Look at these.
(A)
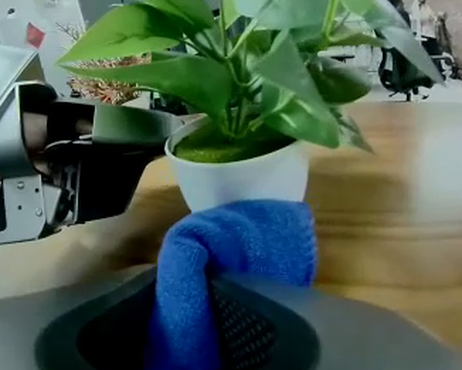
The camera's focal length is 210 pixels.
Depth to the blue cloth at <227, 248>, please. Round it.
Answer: I'd say 0.10 m.
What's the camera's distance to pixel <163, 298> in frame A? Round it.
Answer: I'd estimate 0.09 m.
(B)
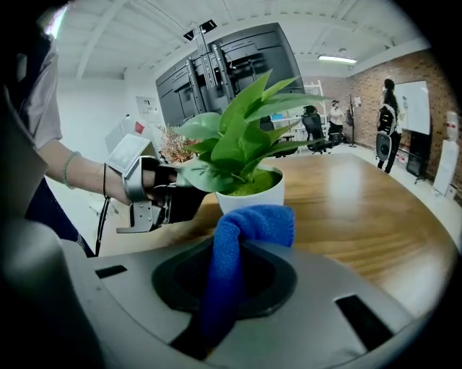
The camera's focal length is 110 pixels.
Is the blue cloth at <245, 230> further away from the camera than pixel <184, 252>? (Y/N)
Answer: Y
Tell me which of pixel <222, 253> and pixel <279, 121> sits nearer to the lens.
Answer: That's pixel <222, 253>.
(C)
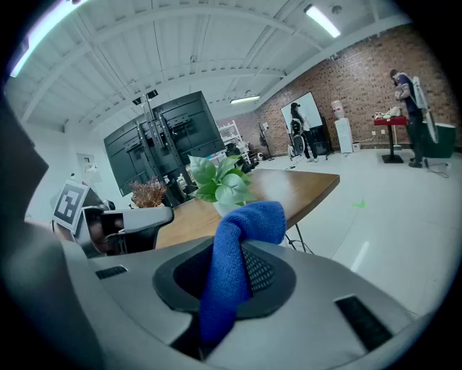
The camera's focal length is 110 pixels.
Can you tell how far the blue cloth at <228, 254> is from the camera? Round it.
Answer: It's roughly 0.08 m from the lens.
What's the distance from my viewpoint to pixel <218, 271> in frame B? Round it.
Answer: I'd estimate 0.07 m.
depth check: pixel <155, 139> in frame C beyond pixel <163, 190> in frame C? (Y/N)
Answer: Y
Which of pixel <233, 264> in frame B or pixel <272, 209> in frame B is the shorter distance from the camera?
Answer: Pixel <233, 264> in frame B, by the look of it.
